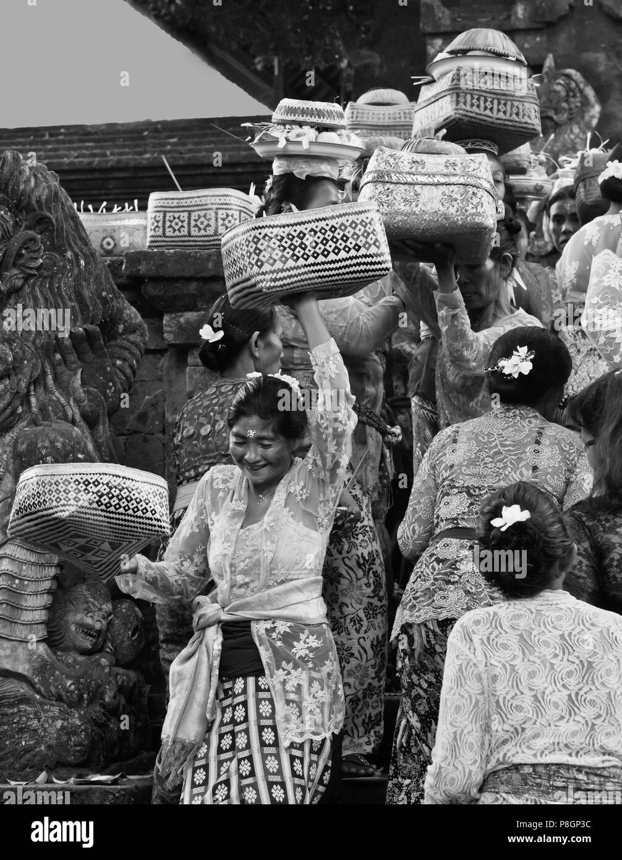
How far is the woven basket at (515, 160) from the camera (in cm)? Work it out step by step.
Edge pixels: (503, 166), (531, 153)
Physical span ≈ 15.1 cm
Span in pixels = √((531 − 503)² + (166 − 153)²) = 31 px
Focal length ≈ 1690 px
Depth = focal length × physical span ÷ span in pixels = 1690 × 15.1 ÷ 31 = 823.2 cm
